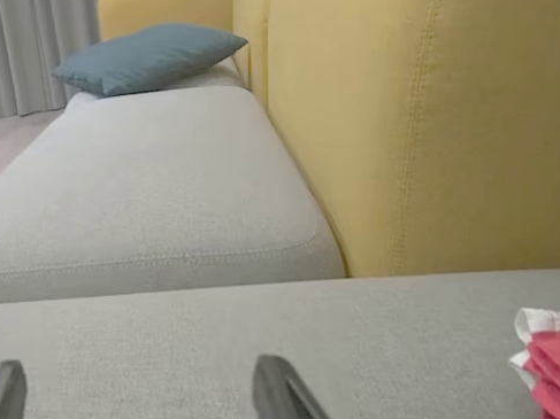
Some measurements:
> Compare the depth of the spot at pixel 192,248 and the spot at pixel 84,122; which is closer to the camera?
In the depth comparison of the spot at pixel 192,248 and the spot at pixel 84,122, the closer one is the spot at pixel 192,248.
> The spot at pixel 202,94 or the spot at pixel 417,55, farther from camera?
Out of the spot at pixel 202,94 and the spot at pixel 417,55, the one further from the camera is the spot at pixel 202,94.
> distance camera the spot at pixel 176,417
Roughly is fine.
The spot at pixel 176,417 is at a depth of 0.3 m.
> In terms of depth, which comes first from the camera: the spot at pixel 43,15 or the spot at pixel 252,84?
Checking the spot at pixel 43,15 against the spot at pixel 252,84, the one with less depth is the spot at pixel 252,84.
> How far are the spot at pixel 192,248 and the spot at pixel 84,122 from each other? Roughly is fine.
The 3D distance between the spot at pixel 192,248 and the spot at pixel 84,122 comes to 0.8 m.
